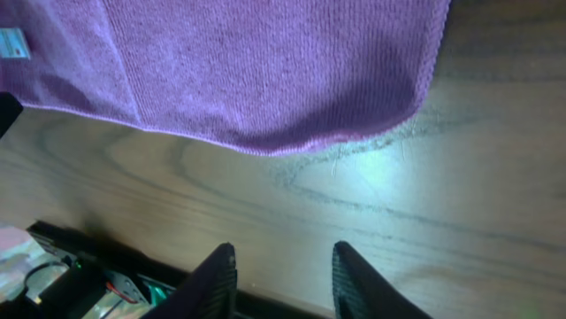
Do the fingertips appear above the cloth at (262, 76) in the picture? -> No.
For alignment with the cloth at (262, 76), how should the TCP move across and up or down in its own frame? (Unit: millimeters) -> The in-plane displacement from the gripper axis to the cloth at (262, 76) amounts to 10 millimeters to the left and 48 millimeters up.
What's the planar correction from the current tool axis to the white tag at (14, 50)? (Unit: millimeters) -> In the tool frame, pointing the fingers straight at the white tag at (14, 50) calls for a shift of 197 millimeters to the left and 56 millimeters up.
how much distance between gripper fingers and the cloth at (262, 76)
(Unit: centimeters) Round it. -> Roughly 9 centimeters.
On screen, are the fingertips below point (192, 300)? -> No.
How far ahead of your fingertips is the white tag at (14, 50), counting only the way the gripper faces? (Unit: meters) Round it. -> That'd be 0.15 meters.
